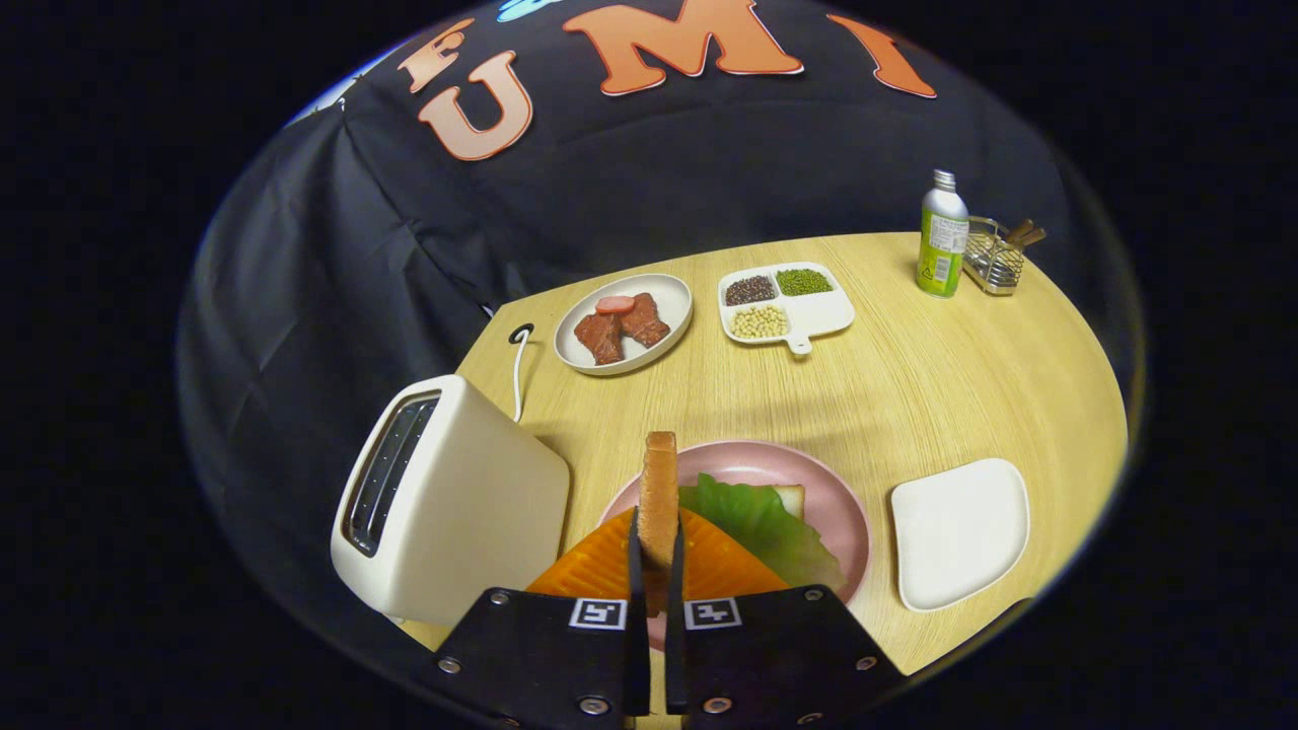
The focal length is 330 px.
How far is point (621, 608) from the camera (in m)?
0.063
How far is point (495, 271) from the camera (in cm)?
83.4
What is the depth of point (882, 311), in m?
0.344
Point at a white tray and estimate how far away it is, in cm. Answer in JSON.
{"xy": [817, 312], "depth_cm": 36.2}
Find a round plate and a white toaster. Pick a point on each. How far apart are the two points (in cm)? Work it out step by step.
Round plate: at (669, 290), depth ≈ 48.3 cm
White toaster: at (448, 523), depth ≈ 15.2 cm
Offset across the image ≈ 28.9 cm
Depth offset = 48.3 - 15.2 = 33.1 cm
Straight-line distance = √(offset across the image² + depth offset²) = √(28.9² + 33.1²) = 43.9 cm
